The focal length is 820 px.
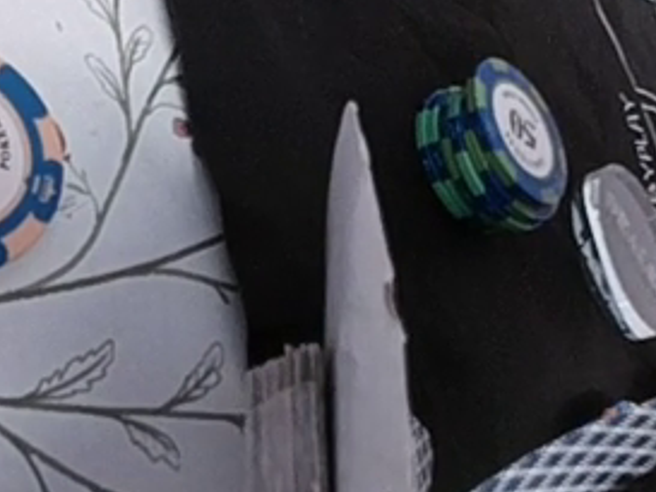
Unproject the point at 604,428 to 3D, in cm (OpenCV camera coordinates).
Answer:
(3.6, 2.3, 10.1)

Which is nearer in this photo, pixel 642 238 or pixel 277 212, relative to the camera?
pixel 277 212

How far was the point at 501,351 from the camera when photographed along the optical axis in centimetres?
19.6

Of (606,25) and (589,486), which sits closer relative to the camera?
(589,486)

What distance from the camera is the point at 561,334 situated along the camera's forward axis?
0.722ft

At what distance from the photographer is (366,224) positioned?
9.5 centimetres

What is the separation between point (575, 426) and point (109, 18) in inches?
6.11

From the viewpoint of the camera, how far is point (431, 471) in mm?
165

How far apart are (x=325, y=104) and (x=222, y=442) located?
81 mm

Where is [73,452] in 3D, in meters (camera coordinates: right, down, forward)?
(-0.037, 0.030, 0.113)

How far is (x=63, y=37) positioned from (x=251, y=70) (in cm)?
4.2

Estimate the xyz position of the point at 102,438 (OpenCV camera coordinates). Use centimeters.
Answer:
(-3.4, 2.9, 11.7)

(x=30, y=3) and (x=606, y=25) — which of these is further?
(x=606, y=25)

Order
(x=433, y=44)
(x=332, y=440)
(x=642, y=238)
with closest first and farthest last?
(x=332, y=440)
(x=433, y=44)
(x=642, y=238)

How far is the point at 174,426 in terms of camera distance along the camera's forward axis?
127 millimetres

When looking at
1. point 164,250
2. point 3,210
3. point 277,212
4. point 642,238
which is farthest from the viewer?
point 642,238

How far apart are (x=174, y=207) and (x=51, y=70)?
1.27 inches

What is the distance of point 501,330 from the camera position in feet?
0.654

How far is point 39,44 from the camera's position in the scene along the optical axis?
0.435ft

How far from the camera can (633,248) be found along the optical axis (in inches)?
10.23

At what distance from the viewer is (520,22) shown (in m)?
0.267

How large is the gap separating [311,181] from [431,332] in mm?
43
